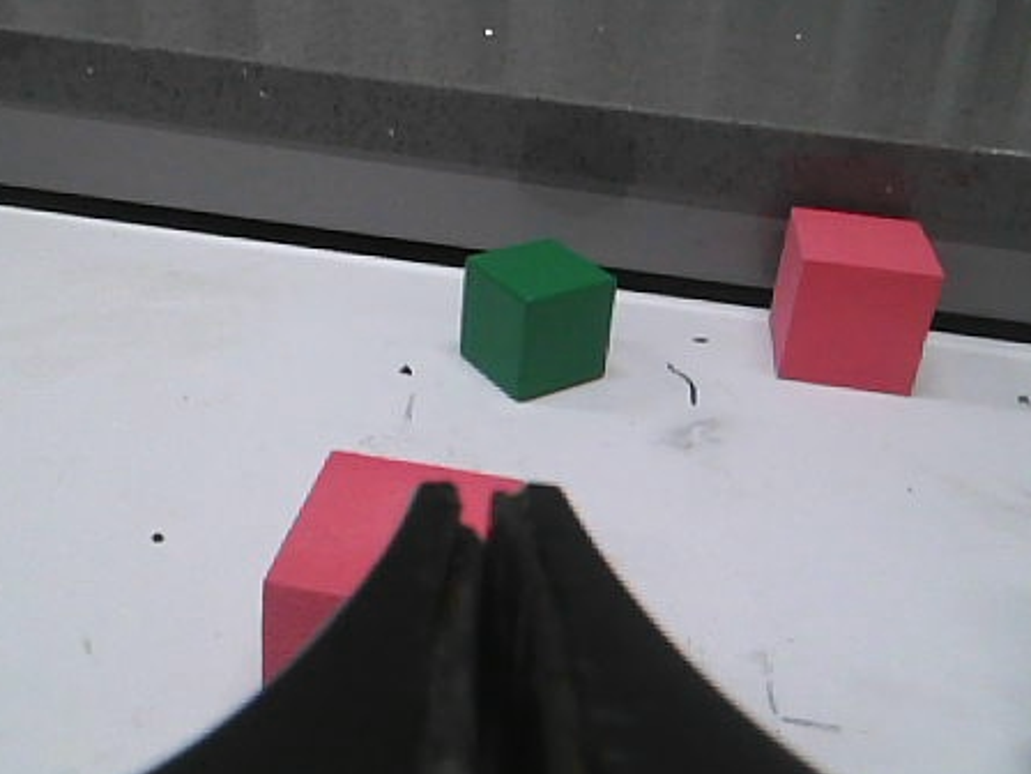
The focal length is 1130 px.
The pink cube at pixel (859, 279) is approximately 67 mm in width.
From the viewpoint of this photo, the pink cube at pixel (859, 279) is 485 mm away.
